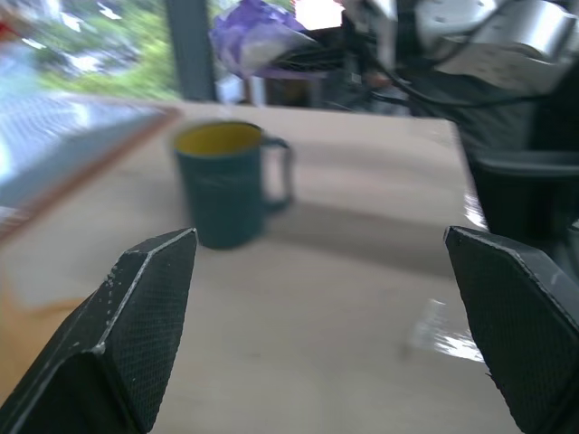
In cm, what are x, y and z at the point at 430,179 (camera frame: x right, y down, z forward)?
(16.4, -4.6, 41.6)

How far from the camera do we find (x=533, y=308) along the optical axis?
0.065 meters

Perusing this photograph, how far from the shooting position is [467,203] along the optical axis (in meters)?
0.372

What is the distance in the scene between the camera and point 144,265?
0.227 ft

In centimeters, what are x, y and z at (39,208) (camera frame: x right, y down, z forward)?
(-27.5, -1.1, 38.7)

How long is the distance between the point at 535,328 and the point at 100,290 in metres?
0.081

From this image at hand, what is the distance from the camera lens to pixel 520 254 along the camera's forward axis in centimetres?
7.2

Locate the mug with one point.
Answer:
[225, 182]

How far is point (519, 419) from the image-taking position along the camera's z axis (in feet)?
0.224

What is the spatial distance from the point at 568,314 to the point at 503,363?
0.069 ft

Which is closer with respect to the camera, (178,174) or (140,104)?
(178,174)

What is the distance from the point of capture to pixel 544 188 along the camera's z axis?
0.756 m

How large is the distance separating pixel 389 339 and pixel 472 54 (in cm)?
23.4

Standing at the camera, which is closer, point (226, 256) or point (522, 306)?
point (522, 306)

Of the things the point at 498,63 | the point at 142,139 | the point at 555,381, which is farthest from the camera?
the point at 142,139

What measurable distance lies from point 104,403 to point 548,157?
0.928 metres

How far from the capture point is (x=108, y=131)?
21.45 inches

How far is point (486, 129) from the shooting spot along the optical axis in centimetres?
83.9
